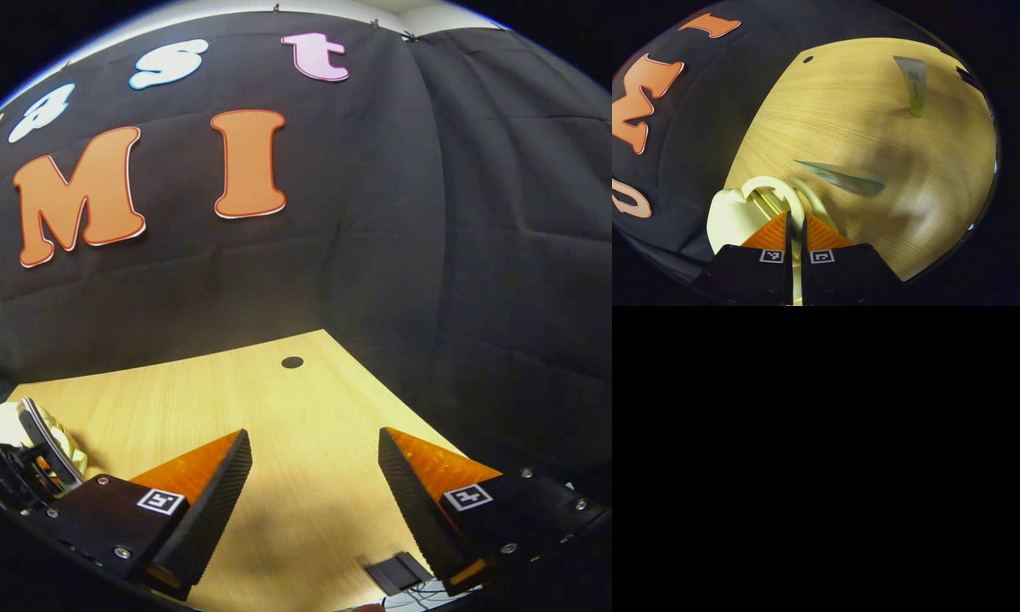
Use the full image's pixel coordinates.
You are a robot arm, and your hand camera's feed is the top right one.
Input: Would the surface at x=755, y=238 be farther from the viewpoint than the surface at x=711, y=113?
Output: No
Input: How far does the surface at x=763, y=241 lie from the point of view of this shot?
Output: About 8.1 cm
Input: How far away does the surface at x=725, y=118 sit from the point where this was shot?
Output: About 42.5 cm
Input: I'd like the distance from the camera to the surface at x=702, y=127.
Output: About 38.5 cm
